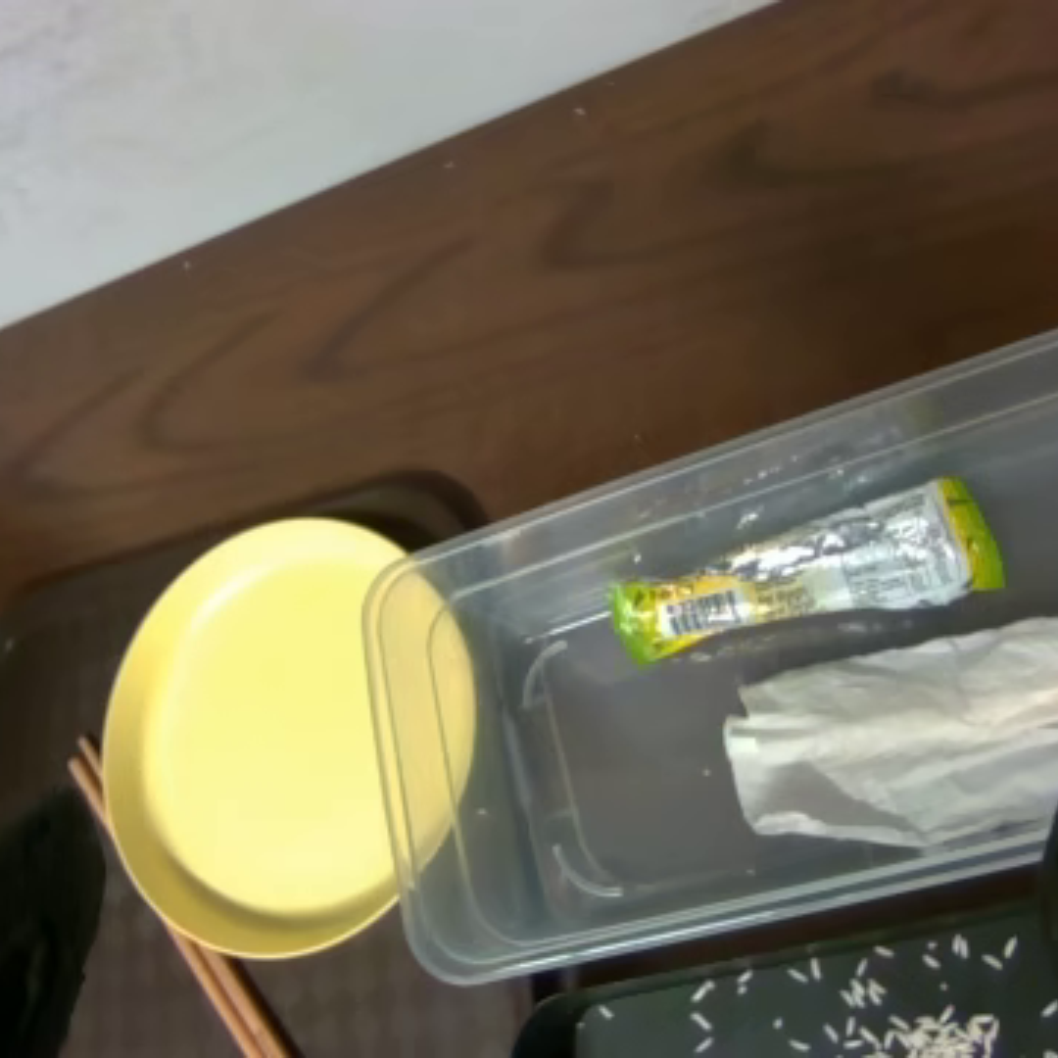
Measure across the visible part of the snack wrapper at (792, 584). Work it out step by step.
Physical size ≈ 13.4 cm
Edge pixels: (620, 635), (989, 526)
Apparent size = √((989 − 620)² + (635 − 526)²) = 385 px
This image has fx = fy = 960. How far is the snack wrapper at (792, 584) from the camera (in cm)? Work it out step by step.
Depth = focal length × physical size / apparent size = 960 × 13.4 / 385 = 33.4 cm
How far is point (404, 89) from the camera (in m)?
0.47
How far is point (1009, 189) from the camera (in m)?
0.39
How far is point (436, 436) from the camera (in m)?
0.45
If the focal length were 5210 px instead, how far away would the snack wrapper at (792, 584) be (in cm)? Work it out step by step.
Depth = focal length × physical size / apparent size = 5210 × 13.4 / 385 = 181.3 cm
